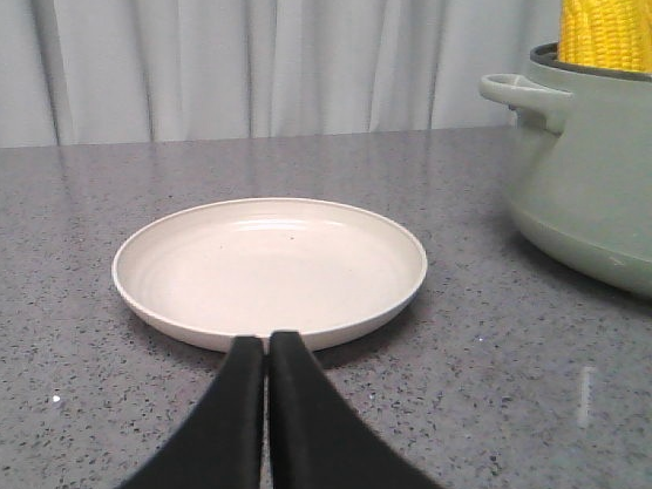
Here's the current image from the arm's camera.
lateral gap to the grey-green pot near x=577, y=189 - right by 19 centimetres
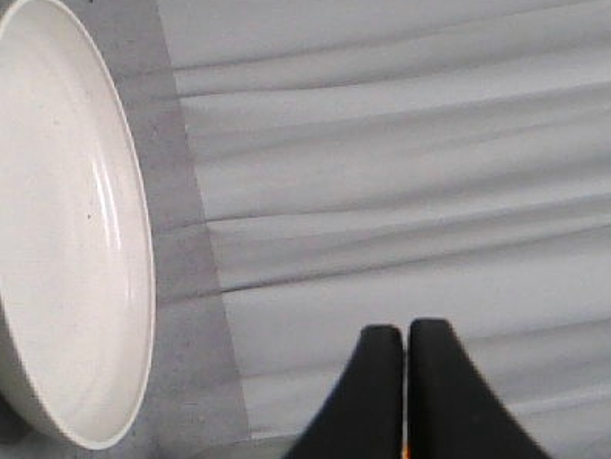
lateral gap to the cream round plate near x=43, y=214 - left by 16 centimetres
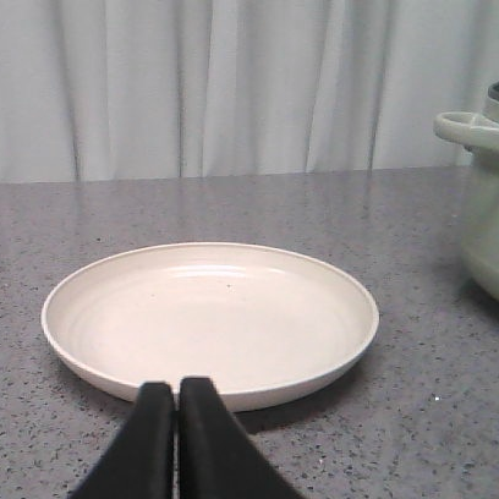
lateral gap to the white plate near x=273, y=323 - right by 7 centimetres
